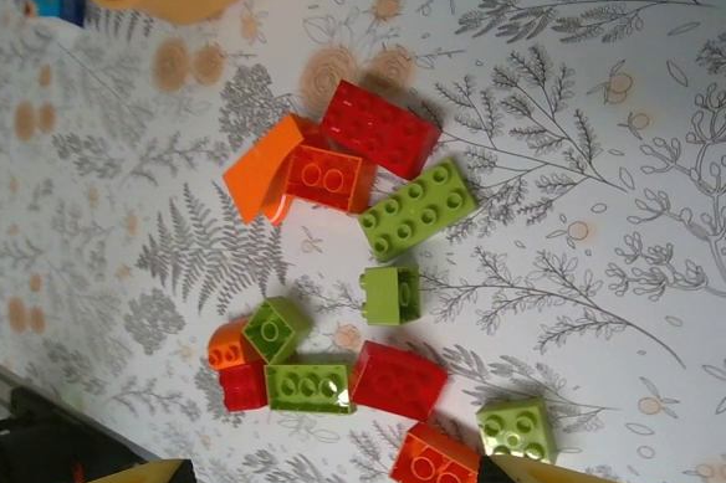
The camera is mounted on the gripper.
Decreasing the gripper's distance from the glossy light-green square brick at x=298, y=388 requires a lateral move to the left.
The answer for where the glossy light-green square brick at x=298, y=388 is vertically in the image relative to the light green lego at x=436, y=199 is down.
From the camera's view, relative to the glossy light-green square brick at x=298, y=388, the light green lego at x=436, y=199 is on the right.
